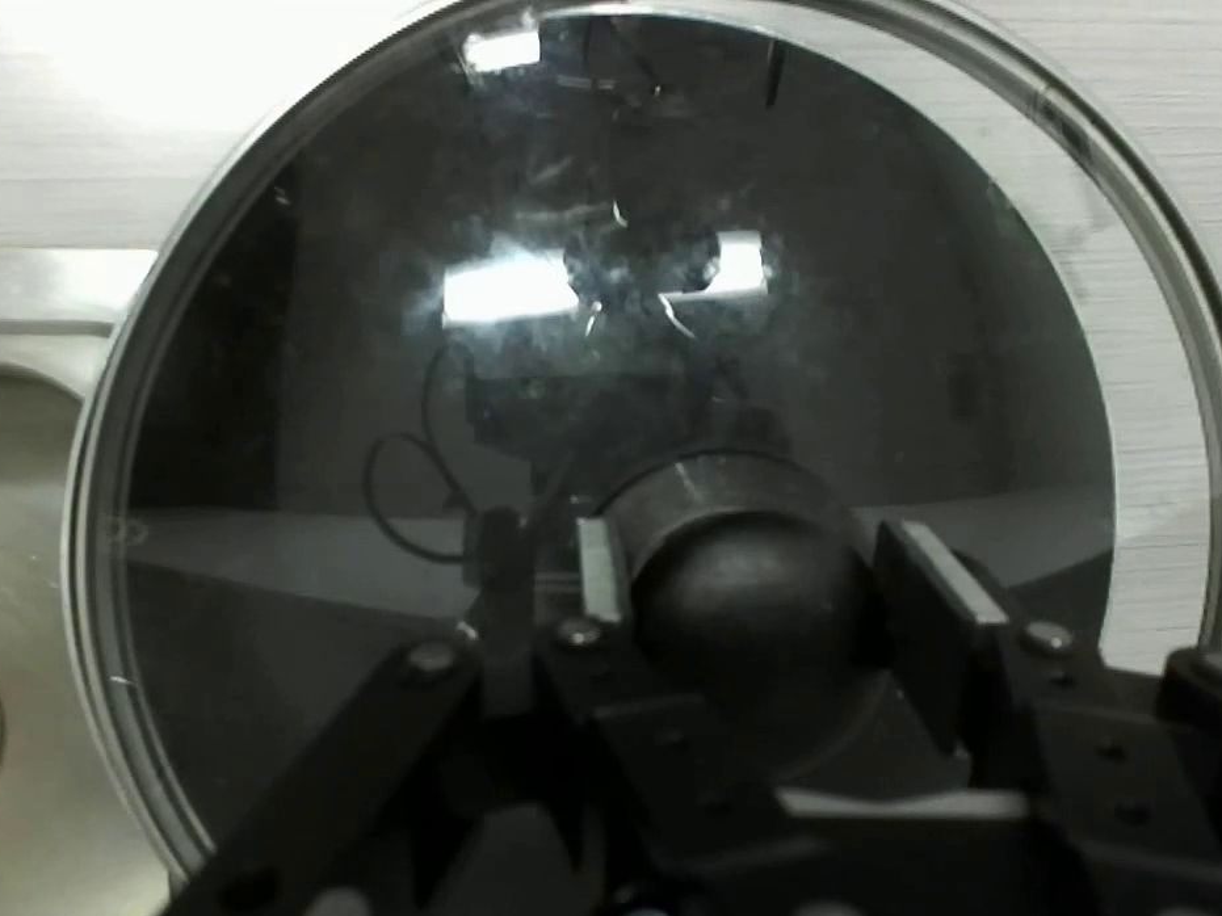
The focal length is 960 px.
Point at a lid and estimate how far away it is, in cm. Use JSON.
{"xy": [612, 238], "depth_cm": 20.2}
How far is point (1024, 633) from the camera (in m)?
0.13
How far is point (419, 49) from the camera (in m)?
0.20
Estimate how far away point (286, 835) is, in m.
0.09
